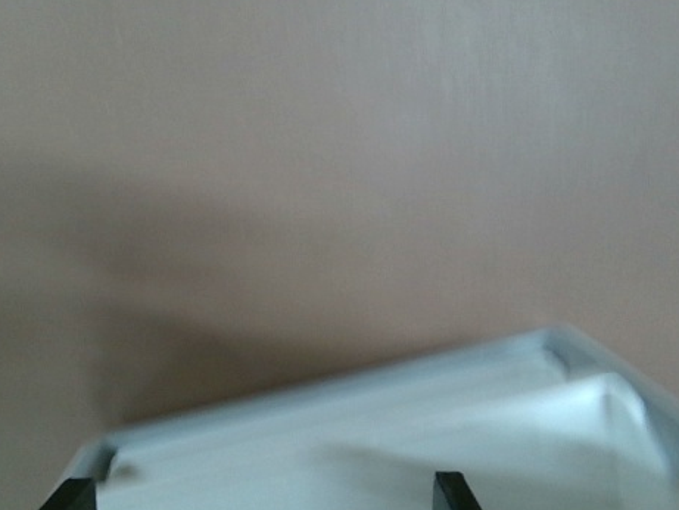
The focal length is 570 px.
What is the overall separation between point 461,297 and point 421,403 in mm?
67

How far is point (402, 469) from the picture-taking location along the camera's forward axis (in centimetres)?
25.4

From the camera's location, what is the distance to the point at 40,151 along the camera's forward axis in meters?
0.293

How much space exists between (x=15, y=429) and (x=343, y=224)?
234 millimetres

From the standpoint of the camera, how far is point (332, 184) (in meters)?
0.309

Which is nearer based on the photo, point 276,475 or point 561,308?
point 276,475

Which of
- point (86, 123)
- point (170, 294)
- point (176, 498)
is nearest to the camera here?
point (176, 498)

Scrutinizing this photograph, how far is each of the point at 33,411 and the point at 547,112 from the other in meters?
0.339

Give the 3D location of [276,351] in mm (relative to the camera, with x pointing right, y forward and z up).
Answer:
(-37, 329, -56)

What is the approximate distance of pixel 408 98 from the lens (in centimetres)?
30.2

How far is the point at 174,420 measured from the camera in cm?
32.8

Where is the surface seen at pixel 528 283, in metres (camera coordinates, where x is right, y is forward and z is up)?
(0.107, 0.330, -0.017)

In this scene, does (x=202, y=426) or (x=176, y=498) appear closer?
(x=176, y=498)

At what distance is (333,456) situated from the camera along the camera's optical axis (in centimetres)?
24.9

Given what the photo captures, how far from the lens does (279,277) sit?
1.048ft

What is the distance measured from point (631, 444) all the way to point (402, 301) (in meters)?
0.131

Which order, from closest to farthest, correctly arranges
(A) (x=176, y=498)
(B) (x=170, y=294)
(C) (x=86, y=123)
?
(A) (x=176, y=498) → (C) (x=86, y=123) → (B) (x=170, y=294)

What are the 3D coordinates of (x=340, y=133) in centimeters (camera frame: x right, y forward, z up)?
(0.0, 30.3, 6.4)

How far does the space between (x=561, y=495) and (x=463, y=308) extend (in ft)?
0.360

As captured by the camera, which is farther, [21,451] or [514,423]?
[21,451]

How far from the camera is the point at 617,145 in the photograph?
31.5cm

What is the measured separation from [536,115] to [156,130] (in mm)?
200

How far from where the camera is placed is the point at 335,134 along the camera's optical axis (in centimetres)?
30.3
